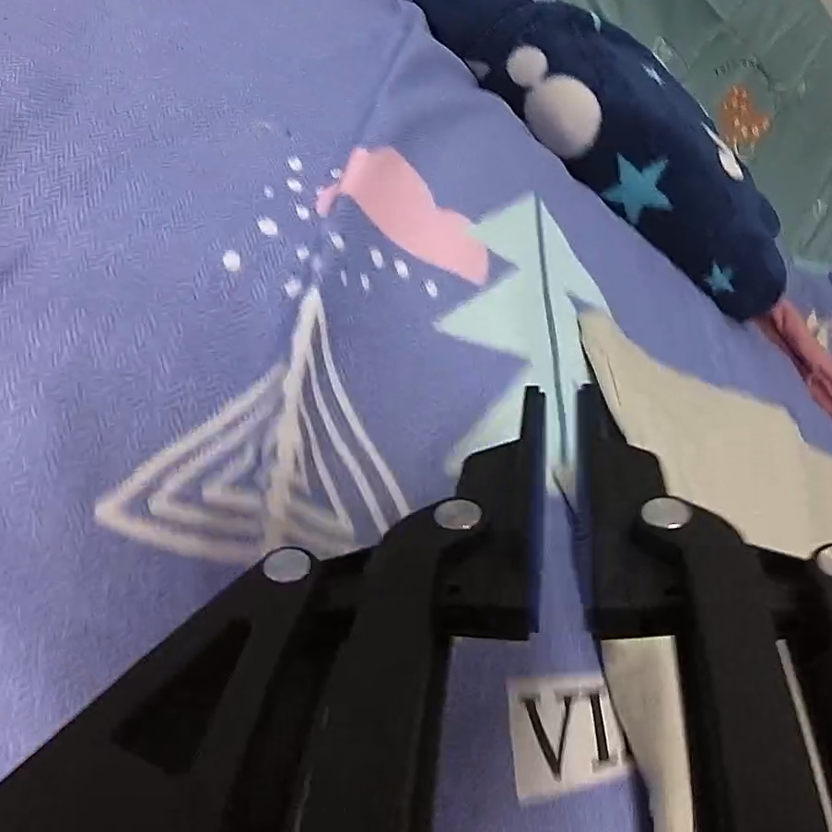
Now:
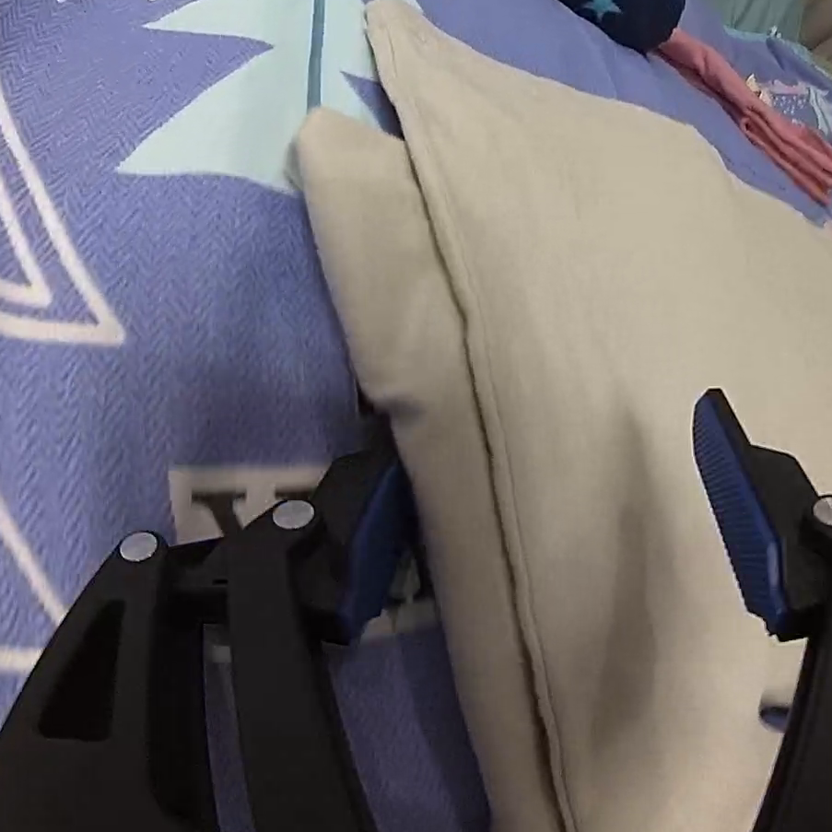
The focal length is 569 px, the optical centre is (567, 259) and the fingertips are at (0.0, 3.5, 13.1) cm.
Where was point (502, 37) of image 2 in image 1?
[658, 333]
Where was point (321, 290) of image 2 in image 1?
[576, 562]
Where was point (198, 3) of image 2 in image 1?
[467, 307]
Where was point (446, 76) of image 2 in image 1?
[643, 399]
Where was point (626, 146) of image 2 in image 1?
[739, 436]
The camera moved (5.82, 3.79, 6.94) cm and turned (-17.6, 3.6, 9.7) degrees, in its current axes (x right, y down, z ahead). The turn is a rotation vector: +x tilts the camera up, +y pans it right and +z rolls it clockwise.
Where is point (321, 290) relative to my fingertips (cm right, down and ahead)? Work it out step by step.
Match in image 1: (576, 562)
Lens distortion: too large to triangulate
Estimated depth: about 11.5 cm
Right of the camera: about -5.3 cm
Down from the camera: about 0.7 cm
From the fingertips = (right, down, depth) - fingertips = (-5.3, 0.7, 11.5) - (0.0, 3.5, 13.1) = (-5.3, -2.8, -1.6) cm
Would closing now pinch that exact spot? no
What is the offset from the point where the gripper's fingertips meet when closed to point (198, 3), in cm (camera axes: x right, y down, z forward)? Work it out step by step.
Match in image 1: (467, 307)
Lens distortion: too large to triangulate
Estimated depth: about 12.8 cm
Right of the camera: about -10.8 cm
Down from the camera: about -7.5 cm
From the fingertips = (right, down, depth) - fingertips = (-10.8, -7.5, 12.8) - (0.0, 3.5, 13.1) = (-10.8, -11.0, -0.3) cm
Would closing now pinch that exact spot? no
